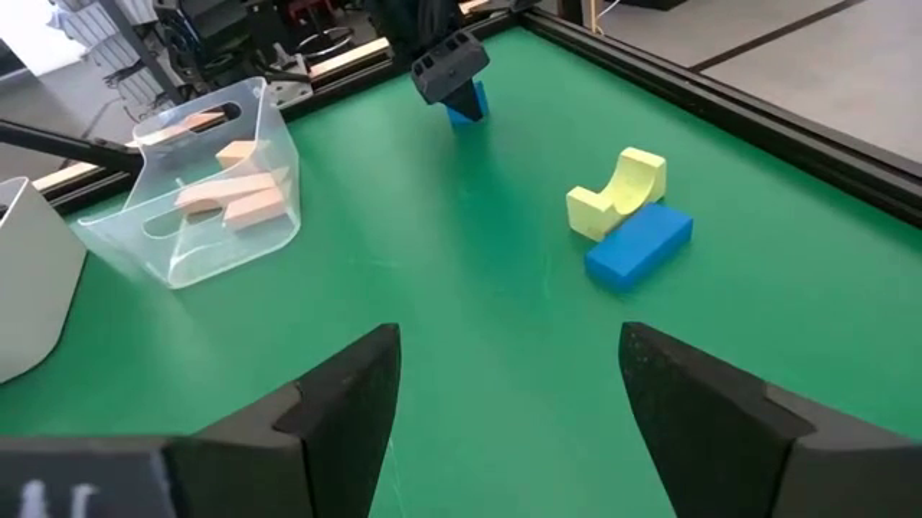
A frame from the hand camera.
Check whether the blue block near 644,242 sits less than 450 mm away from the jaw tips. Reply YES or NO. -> YES
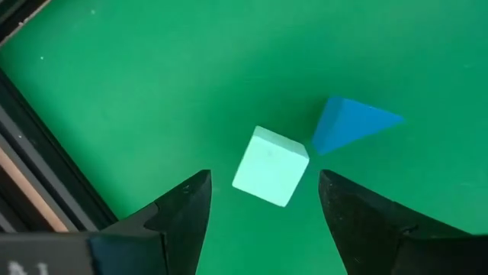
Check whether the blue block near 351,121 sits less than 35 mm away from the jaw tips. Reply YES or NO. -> NO
